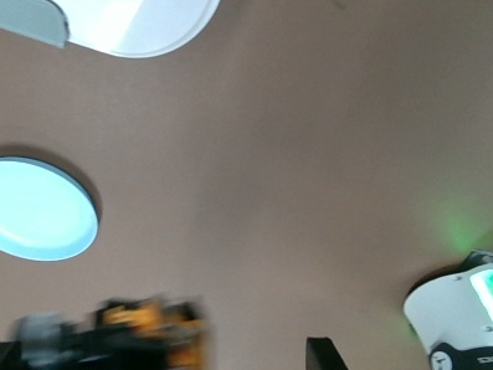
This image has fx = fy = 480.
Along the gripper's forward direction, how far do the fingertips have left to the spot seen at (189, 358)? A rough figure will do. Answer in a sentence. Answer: Projected onto the approach axis, the distance from the fingertips to the spot seen at (189, 358) comes to 1 inch.
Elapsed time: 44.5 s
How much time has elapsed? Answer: 44.5 seconds
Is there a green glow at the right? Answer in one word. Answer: Yes
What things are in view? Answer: A pale blue disc, a white rounded item with a grey part, a blurry black and orange object, a white and black device with a green light, and a dark block at the bottom edge, against a brown surface.
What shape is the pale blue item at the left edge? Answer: It looks round, though the edge of the photo cuts it off.
